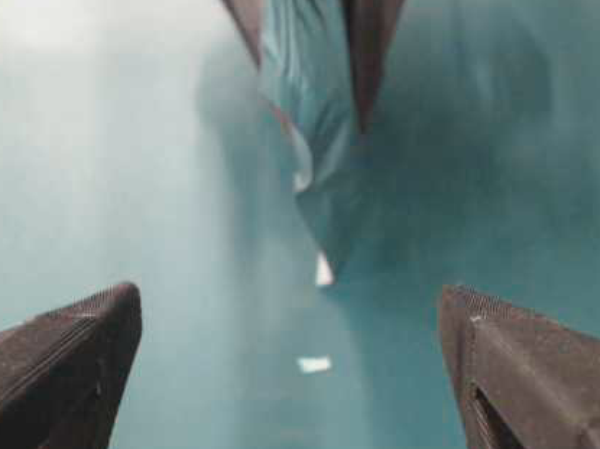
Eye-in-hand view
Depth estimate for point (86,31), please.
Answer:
about 0.454 m
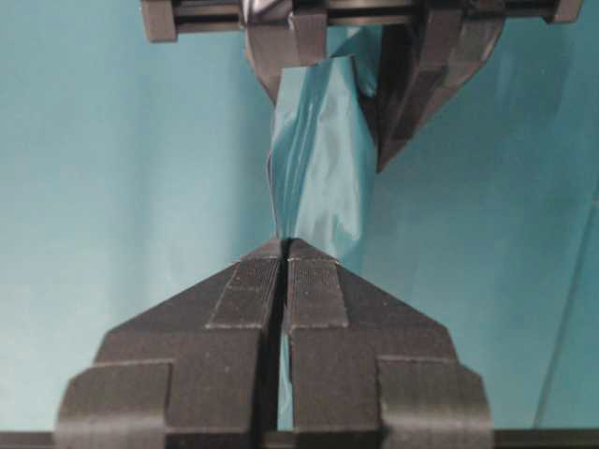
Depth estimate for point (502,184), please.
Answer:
about 0.323 m
